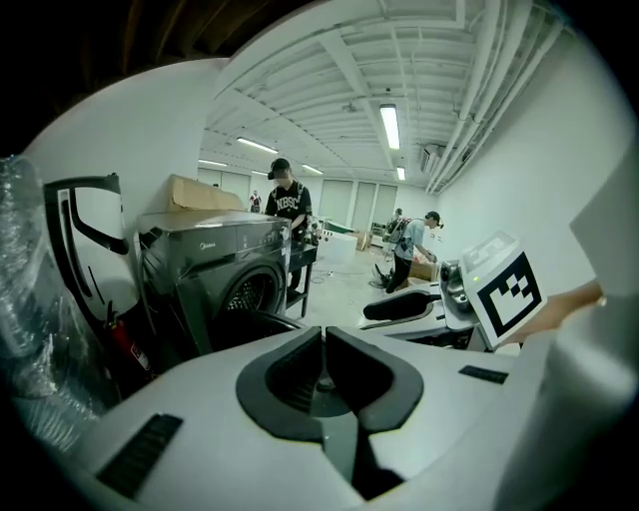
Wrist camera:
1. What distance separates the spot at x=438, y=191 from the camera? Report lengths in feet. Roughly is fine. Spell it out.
thirteen feet
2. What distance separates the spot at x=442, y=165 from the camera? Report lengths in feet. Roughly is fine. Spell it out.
seven feet
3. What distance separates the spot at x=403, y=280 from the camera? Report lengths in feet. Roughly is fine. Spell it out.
seven feet
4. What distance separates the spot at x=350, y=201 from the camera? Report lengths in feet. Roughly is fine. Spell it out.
seventeen feet
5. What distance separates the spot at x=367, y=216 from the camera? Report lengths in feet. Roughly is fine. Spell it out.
seventeen feet
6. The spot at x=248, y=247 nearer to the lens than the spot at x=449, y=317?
no
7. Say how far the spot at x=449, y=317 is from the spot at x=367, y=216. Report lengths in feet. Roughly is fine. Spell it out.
eighteen feet
